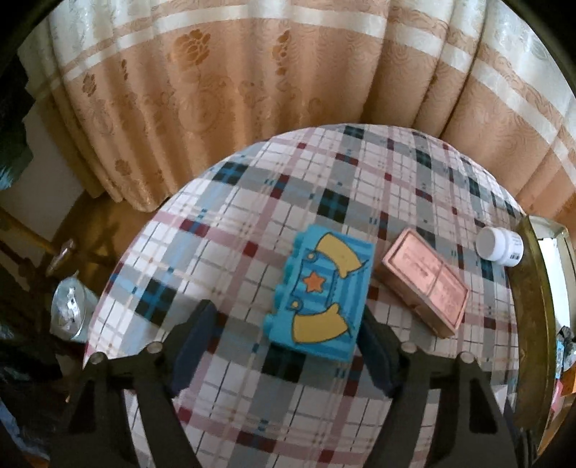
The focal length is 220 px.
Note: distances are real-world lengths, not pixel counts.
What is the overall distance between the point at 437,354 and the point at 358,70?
33.4 cm

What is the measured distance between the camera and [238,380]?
0.328 feet

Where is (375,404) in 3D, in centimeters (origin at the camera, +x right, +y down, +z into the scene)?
(5.5, 9.2, 9.5)

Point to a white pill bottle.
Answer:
(500, 247)

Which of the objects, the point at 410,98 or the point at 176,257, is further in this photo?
the point at 410,98

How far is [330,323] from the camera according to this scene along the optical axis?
8.9 centimetres

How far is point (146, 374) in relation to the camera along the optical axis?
5.6 cm

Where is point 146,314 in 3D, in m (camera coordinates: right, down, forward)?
(-0.079, 0.040, 0.107)

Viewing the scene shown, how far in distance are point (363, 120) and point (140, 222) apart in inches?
35.81

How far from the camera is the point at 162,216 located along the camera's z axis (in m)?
0.140

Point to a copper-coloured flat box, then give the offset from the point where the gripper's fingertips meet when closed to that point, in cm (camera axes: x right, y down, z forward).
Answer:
[425,281], offset (9.0, -1.3, -1.5)

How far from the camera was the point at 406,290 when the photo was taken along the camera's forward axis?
0.383 ft

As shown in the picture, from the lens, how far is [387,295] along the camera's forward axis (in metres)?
0.128

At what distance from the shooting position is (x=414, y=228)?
0.503 feet

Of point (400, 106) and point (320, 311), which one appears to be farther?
point (400, 106)

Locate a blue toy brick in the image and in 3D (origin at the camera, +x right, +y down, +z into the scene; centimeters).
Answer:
(320, 292), at (1.7, 2.0, 9.4)

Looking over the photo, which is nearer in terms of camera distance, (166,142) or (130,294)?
(130,294)

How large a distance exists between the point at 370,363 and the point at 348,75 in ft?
1.100

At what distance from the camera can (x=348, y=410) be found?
0.094m

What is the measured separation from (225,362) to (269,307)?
0.130ft
